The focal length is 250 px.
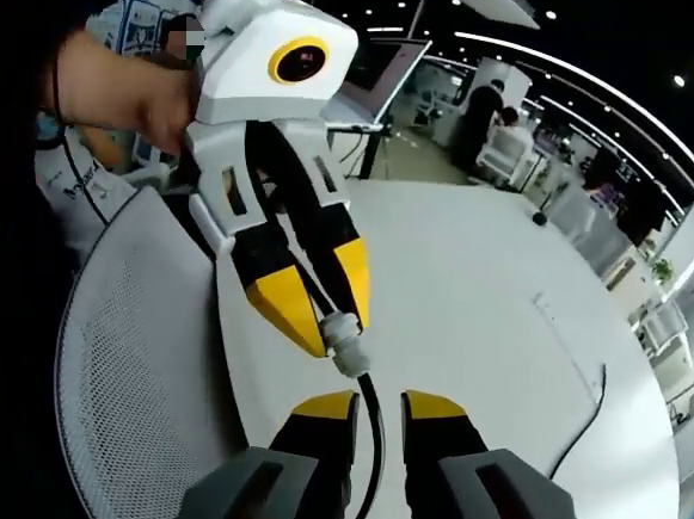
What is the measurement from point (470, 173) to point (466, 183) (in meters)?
0.410

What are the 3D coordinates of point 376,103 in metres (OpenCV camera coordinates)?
(0.058, -0.352, 0.487)

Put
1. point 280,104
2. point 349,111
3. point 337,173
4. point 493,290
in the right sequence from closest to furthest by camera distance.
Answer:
point 280,104, point 337,173, point 493,290, point 349,111

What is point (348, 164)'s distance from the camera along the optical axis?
77.35 inches

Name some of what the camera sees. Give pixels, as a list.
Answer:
- cable gland [350, 347]
- thin black cable [378, 440]

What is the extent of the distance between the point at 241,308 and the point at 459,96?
17.655ft

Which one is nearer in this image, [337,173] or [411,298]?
[337,173]

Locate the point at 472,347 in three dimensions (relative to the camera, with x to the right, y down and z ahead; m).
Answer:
(0.186, 0.133, 0.330)

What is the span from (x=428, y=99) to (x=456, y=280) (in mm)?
4317

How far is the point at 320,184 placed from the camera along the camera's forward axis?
13.3 cm

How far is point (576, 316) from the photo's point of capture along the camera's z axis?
432 millimetres

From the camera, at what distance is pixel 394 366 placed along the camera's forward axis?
29.2 centimetres

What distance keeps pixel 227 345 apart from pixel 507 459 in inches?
11.73

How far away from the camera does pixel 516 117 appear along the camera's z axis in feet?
6.269

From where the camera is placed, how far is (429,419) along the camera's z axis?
0.074 meters

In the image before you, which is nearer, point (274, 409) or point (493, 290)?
point (274, 409)

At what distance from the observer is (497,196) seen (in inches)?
31.65

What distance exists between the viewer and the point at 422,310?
1.193 feet
